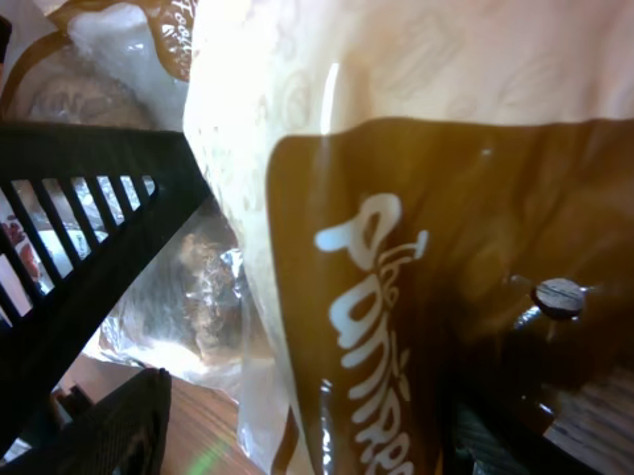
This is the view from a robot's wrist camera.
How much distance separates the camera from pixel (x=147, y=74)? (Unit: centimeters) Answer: 12.1 cm
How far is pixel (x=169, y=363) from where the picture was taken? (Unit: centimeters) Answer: 12.8 cm
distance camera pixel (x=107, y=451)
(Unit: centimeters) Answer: 6.5 cm
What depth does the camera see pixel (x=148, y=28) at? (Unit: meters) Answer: 0.114 m
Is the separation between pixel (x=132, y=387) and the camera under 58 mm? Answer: Nope
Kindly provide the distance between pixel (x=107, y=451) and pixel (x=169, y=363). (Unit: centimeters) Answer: 6.4 cm
